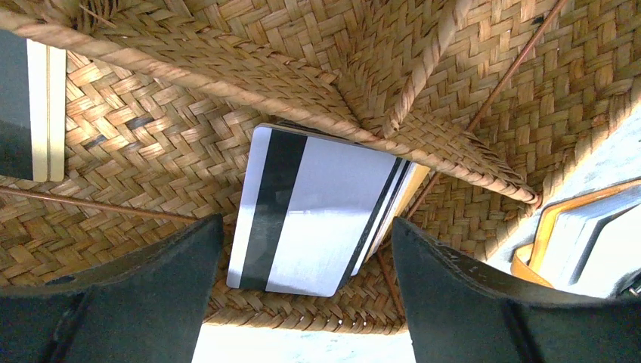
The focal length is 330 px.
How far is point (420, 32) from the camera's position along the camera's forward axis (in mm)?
95

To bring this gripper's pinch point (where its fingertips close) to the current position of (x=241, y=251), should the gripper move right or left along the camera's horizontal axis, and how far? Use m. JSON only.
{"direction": "left", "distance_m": 0.029}

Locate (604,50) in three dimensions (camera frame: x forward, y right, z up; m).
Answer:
(0.127, 0.112, 0.052)

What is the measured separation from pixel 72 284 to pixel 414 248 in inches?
3.69

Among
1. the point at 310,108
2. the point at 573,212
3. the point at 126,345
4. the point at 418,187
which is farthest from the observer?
the point at 573,212

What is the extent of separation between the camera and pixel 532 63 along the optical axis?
154 millimetres

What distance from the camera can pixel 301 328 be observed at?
0.156m

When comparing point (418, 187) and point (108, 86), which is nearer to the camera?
point (108, 86)

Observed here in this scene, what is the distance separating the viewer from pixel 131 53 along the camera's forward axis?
7.4cm

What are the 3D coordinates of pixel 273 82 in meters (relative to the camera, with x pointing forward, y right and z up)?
(0.110, -0.016, 0.034)

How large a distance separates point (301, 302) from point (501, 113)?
141mm

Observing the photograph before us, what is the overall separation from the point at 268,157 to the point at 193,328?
66 mm

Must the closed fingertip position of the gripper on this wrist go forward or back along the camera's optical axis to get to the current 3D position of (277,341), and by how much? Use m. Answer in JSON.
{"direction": "forward", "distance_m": 0.132}

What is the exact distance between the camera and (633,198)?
0.233 m

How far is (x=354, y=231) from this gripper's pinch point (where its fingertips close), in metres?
0.023

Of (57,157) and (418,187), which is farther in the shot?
(418,187)

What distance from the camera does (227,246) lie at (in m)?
0.178

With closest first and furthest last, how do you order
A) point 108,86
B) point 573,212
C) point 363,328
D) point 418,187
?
point 108,86 → point 363,328 → point 418,187 → point 573,212

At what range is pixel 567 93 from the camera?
13.7cm

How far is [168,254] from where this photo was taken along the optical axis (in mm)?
95

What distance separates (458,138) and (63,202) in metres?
0.192

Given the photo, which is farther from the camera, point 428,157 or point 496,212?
point 496,212

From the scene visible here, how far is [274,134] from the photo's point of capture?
117 millimetres

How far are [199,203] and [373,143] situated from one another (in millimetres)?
113

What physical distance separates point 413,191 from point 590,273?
254 millimetres

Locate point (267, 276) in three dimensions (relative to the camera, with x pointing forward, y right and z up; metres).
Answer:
(0.156, -0.025, -0.045)

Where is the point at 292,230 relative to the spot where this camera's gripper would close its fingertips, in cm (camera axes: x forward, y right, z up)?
(-0.5, -0.6, -0.3)
